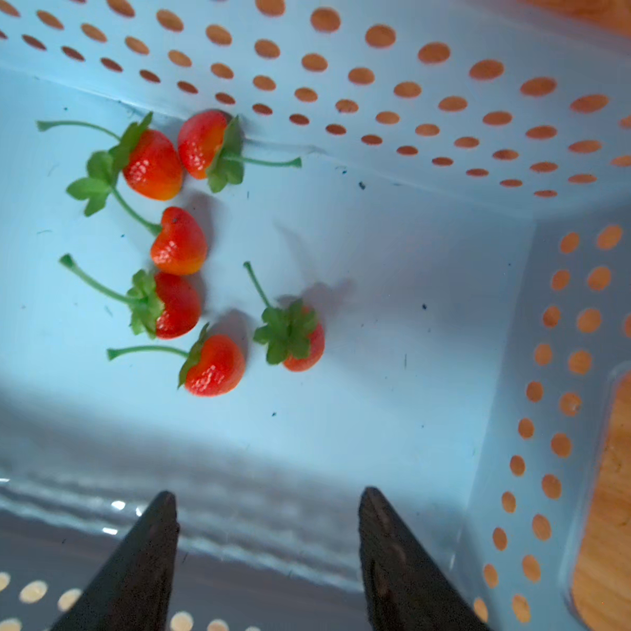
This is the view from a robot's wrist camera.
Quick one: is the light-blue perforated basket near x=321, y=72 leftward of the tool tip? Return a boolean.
False
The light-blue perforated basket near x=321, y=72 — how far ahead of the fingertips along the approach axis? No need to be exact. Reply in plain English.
About 69 mm along the axis.
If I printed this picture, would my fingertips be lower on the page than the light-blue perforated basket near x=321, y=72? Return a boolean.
True.
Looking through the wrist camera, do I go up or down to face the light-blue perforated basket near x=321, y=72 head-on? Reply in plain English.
Needs to go up.
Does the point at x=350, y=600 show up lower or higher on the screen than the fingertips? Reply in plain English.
The point at x=350, y=600 is lower in the picture.
